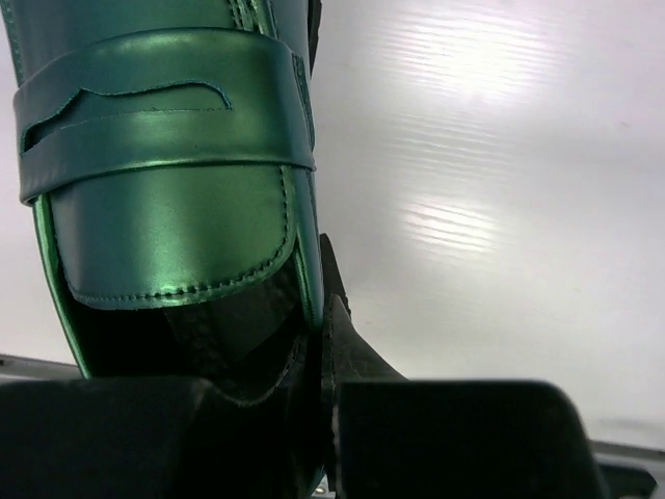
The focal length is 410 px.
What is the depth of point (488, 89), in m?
0.236
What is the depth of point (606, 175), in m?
0.254
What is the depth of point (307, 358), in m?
0.096
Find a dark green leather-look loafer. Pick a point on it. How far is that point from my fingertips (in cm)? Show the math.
Where the fingertips would meet: at (320, 305), depth ~ 14.9 cm
Dark green leather-look loafer: at (164, 129), depth ~ 9.2 cm
Forward = object depth - fingertip depth = 9.2 - 14.9 = -5.7 cm
Right of the fingertips ~ -3.3 cm
Down from the fingertips ~ -4.7 cm
Total distance = sqrt(forward**2 + right**2 + down**2) = sqrt((-5.7)**2 + (-3.3)**2 + (-4.7)**2) = 8.1 cm
